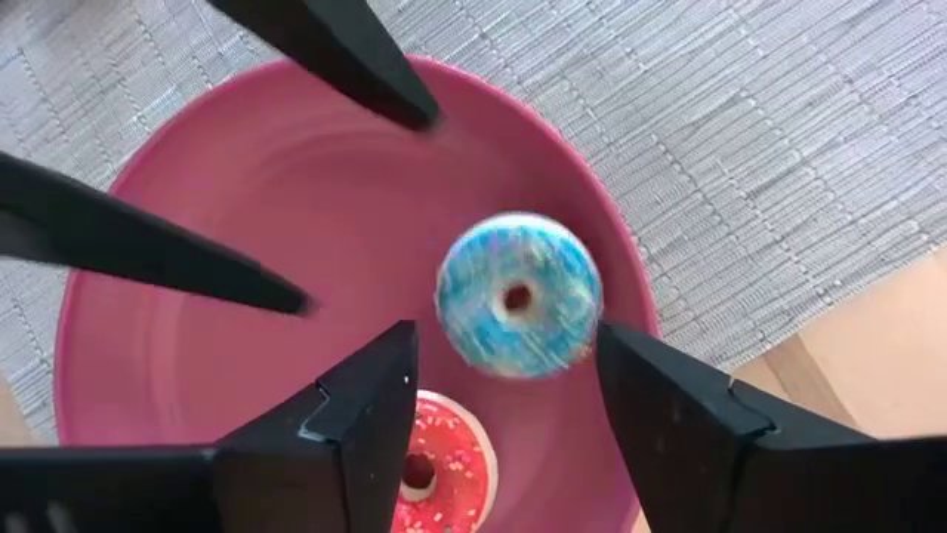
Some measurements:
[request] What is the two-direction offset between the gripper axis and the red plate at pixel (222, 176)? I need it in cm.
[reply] The lateral and vertical move bringing the gripper in line with the red plate at pixel (222, 176) is 10.0 centimetres to the left and 2.6 centimetres up.
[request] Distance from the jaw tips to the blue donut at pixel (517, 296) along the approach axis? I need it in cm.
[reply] The forward distance from the fingertips along the approach axis to the blue donut at pixel (517, 296) is 3.0 centimetres.
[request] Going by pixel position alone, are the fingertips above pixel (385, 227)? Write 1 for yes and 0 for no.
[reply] 0.
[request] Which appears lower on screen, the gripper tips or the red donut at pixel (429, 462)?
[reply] The red donut at pixel (429, 462) is lower in the shot.
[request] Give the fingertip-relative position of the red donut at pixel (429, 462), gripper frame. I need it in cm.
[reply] Getting the fingertips onto the red donut at pixel (429, 462) requires moving 2.3 centimetres to the left, 4.5 centimetres down and 1.3 centimetres forward.
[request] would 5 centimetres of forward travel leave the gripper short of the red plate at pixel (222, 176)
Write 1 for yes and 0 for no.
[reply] 1
